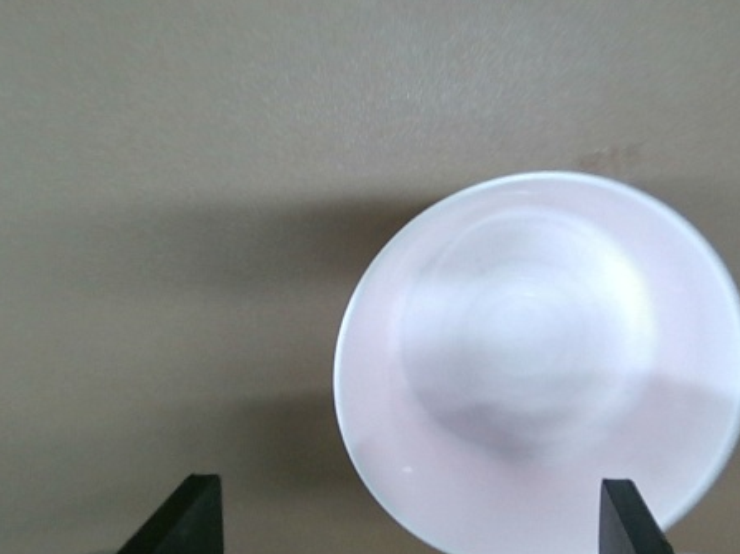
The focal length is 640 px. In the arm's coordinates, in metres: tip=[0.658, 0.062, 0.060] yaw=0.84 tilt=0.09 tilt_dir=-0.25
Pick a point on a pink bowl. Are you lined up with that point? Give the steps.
Pink bowl: at (542, 369)
Spot straight below the gripper: (415, 425)
Offset right in the image ≈ 0.041 m
Offset up in the image ≈ 0.013 m
Image right, in the arm's axes = (cos(yaw), sin(yaw)) = (cos(0.84), sin(0.84)) = (0.667, 0.745)
Image up, in the arm's axes = (-sin(yaw), cos(yaw)) = (-0.745, 0.667)
Move = offset right · image right + offset up · image up = 0.041 · (0.667, 0.745) + 0.013 · (-0.745, 0.667) = (0.018, 0.039) m
Goal = tip + move = (0.658, 0.062) + (0.018, 0.039) = (0.676, 0.101) m
Distance to move = √(0.018² + 0.039²) = 0.043 m
Lined up (within 0.02 m)? 0.043 ≥ 0.02, so no
